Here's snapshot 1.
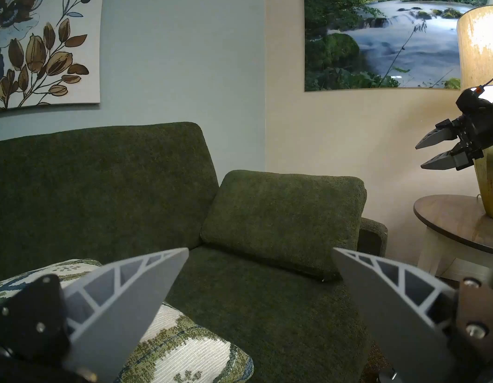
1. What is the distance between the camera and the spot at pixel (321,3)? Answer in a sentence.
The spot at pixel (321,3) appears at a camera distance of 128.2 centimetres.
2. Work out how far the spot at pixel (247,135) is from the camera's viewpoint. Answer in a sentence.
Seen from the camera, the spot at pixel (247,135) lies at a depth of 164.5 centimetres.
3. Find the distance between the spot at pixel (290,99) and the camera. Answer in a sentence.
From the look of it, the spot at pixel (290,99) is 160.1 centimetres from the camera.
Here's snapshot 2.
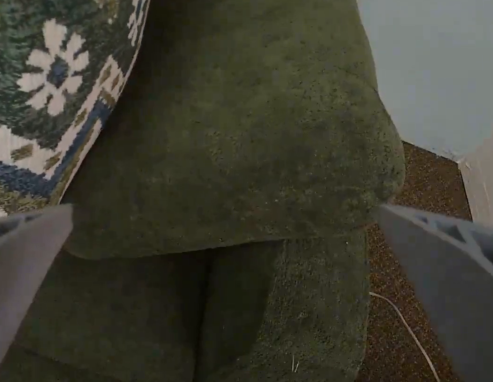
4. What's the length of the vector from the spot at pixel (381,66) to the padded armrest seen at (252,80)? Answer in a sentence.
In the real scene, the spot at pixel (381,66) and the padded armrest seen at (252,80) are separated by 114.3 centimetres, point to point.
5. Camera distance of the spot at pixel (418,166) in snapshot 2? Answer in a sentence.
The distance between the camera and the spot at pixel (418,166) in snapshot 2 comes out to 156.1 centimetres.
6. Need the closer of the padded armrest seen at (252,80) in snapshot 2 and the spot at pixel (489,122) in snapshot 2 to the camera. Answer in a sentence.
Checking the padded armrest seen at (252,80) in snapshot 2 against the spot at pixel (489,122) in snapshot 2, the one with less depth is the padded armrest seen at (252,80) in snapshot 2.
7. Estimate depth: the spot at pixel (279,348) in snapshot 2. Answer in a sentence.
In camera coordinates, the spot at pixel (279,348) in snapshot 2 has a depth of 36.5 centimetres.
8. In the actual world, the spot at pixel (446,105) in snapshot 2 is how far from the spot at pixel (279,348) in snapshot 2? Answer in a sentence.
Taking depth into account, the spot at pixel (446,105) in snapshot 2 and the spot at pixel (279,348) in snapshot 2 are 129.1 centimetres apart.
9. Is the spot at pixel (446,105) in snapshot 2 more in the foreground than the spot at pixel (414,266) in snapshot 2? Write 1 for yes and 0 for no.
0
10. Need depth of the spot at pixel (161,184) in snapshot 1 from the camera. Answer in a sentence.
The range from the camera to the spot at pixel (161,184) in snapshot 1 is 69.9 centimetres.
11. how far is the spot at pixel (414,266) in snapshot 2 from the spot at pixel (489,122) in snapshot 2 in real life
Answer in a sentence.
The real-world distance between the spot at pixel (489,122) in snapshot 2 and the spot at pixel (414,266) in snapshot 2 is approximately 157.6 centimetres.
